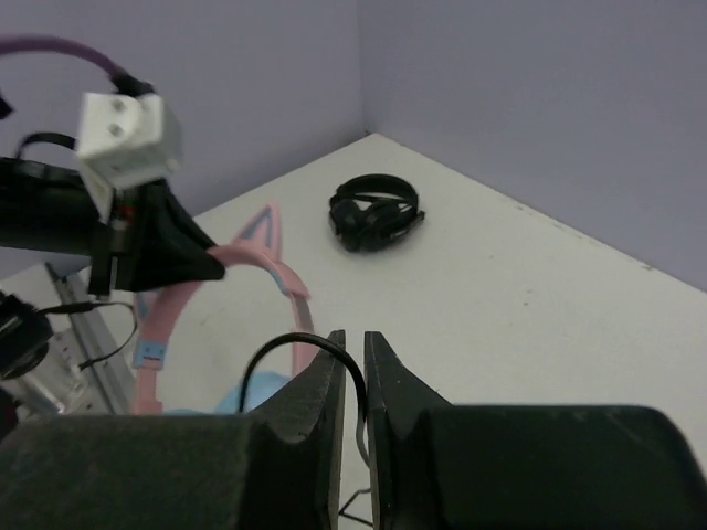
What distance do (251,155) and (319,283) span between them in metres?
0.375

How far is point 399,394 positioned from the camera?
3.55 inches

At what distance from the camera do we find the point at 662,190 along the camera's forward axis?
2.005 feet

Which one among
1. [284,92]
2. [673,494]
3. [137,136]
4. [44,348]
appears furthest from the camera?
[284,92]

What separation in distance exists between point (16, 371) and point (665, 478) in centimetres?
61.5

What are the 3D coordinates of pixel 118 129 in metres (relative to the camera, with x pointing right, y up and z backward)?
(-0.126, 0.073, -0.226)

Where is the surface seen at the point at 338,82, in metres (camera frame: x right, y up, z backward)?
(-0.045, 0.413, -0.962)

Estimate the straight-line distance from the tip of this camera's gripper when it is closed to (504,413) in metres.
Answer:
0.109

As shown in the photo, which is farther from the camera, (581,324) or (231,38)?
(231,38)

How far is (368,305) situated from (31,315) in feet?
1.349

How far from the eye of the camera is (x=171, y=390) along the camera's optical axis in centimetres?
56.7

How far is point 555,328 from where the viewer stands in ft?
1.979

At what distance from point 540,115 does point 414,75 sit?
0.915 ft

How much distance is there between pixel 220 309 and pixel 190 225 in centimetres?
34.1

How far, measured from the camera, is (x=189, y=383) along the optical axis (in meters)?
0.573

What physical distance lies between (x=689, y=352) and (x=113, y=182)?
2.209 feet

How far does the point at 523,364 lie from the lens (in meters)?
0.563

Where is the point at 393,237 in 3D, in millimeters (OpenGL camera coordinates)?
(57, 50, -717)

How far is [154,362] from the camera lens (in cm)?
37.2

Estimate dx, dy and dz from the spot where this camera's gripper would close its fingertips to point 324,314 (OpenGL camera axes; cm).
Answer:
(-4.9, -4.5, -49.7)

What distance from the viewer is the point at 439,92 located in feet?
2.728

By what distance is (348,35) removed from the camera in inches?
36.14

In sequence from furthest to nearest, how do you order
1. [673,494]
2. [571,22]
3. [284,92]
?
[284,92]
[571,22]
[673,494]

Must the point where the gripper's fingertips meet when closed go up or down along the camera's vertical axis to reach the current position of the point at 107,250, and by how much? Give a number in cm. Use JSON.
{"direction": "up", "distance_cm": 3.5}

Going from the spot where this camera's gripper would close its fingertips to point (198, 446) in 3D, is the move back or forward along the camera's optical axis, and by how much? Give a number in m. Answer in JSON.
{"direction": "back", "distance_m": 0.110}

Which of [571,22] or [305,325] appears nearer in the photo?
[305,325]
